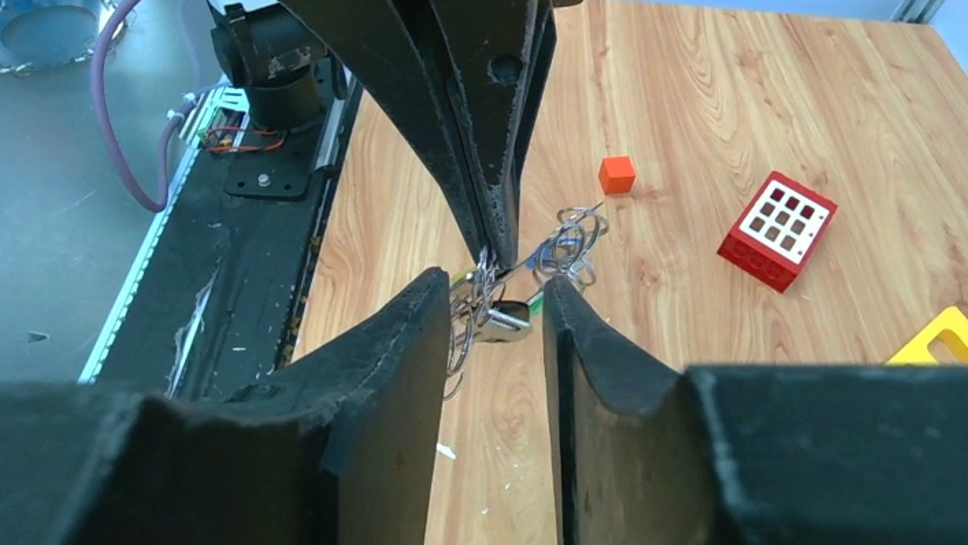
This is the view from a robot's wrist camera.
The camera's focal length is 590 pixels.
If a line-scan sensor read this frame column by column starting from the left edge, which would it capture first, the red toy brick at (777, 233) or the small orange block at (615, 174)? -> the small orange block
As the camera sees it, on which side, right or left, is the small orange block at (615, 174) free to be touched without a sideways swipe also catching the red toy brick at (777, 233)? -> left
